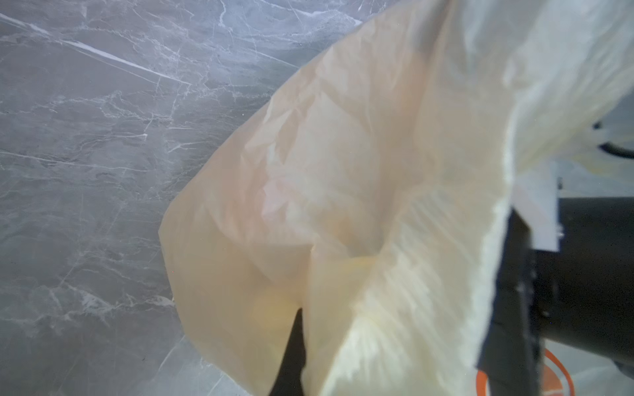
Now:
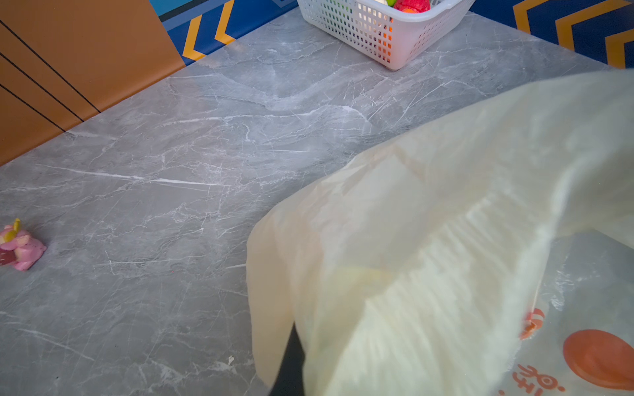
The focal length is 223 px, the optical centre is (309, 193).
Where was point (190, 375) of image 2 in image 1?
[122, 306]
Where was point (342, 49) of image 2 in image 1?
out of view
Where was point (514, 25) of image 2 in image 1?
out of view
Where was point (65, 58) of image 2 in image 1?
out of view
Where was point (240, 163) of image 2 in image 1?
[207, 56]
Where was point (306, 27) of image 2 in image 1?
out of view
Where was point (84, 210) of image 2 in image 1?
out of view
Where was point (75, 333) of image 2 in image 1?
out of view
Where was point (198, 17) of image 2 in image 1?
out of view
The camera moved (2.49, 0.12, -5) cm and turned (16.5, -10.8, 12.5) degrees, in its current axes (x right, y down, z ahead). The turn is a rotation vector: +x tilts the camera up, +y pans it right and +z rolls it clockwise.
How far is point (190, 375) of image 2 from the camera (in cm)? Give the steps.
In image 1: (122, 306)
Lens distortion: small, but non-square pixels can throw off triangulation
Depth by eye ≈ 23.5 cm
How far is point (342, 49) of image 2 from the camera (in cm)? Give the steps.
In image 1: out of view, so can't triangulate
Depth by eye ≈ 46.2 cm
